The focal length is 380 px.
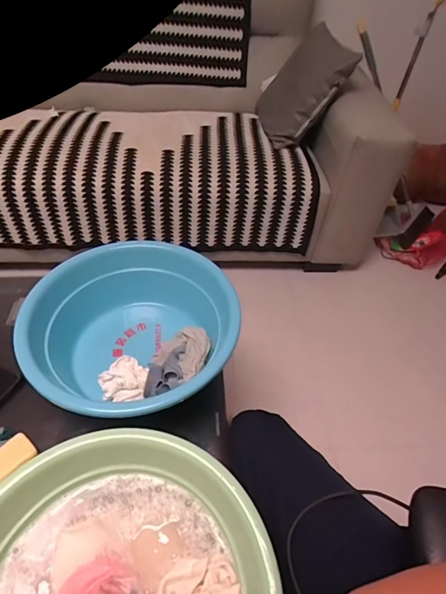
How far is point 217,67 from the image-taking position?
4.790 ft

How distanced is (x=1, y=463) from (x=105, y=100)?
1404 mm

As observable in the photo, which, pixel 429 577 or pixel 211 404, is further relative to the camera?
pixel 211 404

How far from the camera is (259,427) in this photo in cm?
62.1

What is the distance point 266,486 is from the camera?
570mm

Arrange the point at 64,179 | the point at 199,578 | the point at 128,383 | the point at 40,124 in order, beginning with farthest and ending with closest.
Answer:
the point at 40,124 → the point at 64,179 → the point at 128,383 → the point at 199,578

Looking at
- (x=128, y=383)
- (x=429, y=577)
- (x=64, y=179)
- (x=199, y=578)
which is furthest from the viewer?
(x=64, y=179)

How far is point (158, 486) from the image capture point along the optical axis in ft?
1.638

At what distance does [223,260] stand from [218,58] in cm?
77.9

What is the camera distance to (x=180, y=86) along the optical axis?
5.022 feet

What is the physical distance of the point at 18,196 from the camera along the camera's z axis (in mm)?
1172

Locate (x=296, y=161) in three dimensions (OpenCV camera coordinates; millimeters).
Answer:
(242, -450, 1256)

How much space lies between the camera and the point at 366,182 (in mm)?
1217

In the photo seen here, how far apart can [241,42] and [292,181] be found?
62.2cm

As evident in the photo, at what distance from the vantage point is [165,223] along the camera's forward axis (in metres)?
1.268

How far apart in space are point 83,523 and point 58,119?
134.6 centimetres

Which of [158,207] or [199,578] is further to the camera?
[158,207]

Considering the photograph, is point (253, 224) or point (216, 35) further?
point (216, 35)

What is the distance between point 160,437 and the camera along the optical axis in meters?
0.486

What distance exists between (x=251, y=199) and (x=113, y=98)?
77.8cm

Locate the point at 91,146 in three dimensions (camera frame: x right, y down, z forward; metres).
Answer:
(-0.432, -0.498, 1.248)

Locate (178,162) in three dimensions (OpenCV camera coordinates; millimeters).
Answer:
(-143, -430, 1212)

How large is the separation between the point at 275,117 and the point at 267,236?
0.401 metres
